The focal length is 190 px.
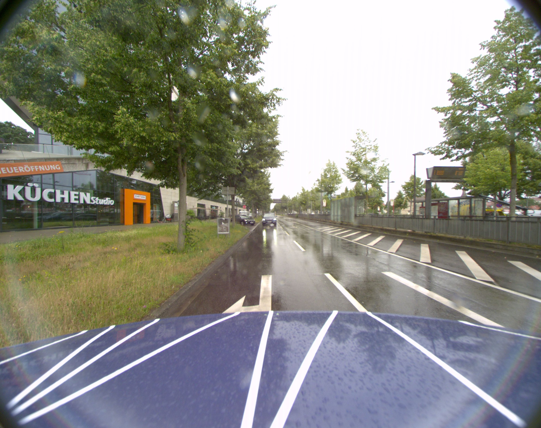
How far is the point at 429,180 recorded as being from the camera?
9.90m

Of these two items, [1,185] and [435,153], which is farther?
[1,185]

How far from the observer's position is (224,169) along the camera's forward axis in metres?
9.40

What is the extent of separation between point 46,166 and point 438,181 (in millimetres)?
25406

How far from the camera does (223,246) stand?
28.4 feet

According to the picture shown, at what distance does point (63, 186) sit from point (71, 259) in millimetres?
14252

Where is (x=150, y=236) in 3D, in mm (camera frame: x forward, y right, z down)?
(11257, -7198, 1200)

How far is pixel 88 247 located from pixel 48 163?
12431 millimetres

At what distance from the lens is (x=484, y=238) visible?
720 cm

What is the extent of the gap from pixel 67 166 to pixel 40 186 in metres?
2.51

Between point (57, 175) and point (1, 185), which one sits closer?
point (1, 185)

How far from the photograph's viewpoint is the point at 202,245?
7095 mm

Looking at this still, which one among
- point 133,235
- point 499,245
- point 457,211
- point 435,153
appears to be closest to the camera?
point 499,245

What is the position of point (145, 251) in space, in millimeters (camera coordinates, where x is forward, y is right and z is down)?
(6859, -4555, 1267)

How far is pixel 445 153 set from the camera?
27.1ft

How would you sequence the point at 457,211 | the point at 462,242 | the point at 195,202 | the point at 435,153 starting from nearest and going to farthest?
the point at 462,242 → the point at 435,153 → the point at 457,211 → the point at 195,202

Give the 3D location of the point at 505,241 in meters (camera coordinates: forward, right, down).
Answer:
(6.52, 8.04, 0.86)

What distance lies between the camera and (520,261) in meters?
5.62

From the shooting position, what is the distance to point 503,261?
19.6 ft

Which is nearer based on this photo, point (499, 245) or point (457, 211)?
point (499, 245)

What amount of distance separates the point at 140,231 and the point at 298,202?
47.0 meters

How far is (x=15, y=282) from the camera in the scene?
4.02 m

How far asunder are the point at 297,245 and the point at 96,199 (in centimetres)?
1932
